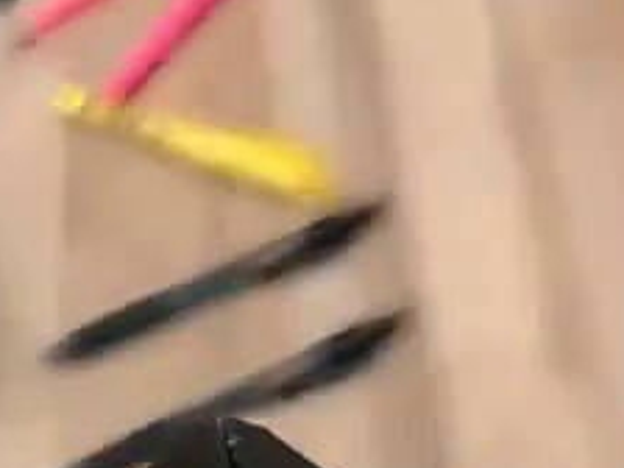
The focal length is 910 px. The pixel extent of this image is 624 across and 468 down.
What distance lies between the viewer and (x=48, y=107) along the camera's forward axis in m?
0.36

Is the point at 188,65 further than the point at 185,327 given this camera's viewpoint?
Yes

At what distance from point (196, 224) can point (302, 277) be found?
0.04 meters

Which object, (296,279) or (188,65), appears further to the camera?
(188,65)

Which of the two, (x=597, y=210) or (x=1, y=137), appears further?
(x=1, y=137)

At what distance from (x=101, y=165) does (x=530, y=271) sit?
0.527 feet

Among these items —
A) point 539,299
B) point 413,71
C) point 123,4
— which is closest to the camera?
point 539,299

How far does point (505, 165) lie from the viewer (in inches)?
12.44

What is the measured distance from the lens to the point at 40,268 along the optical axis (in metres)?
0.34

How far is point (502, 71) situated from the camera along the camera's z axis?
1.080 ft

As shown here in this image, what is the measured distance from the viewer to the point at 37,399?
317 mm

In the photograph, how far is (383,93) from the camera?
33.6 cm

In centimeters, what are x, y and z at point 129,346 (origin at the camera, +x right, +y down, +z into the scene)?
(-6.5, 4.0, 31.8)

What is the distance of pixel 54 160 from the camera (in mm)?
355

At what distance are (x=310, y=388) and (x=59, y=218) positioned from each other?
0.12 m

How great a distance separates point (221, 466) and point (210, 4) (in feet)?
0.99

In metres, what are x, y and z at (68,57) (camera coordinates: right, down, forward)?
(-0.102, -0.074, 0.373)

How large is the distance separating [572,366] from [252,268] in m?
0.11

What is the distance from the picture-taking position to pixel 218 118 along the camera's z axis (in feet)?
1.14

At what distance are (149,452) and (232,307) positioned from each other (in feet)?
0.19

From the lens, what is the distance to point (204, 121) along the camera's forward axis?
0.35 metres

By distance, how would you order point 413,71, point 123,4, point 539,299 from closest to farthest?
point 539,299 < point 413,71 < point 123,4

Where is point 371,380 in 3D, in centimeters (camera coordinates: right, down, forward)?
(1.8, 4.7, 29.7)
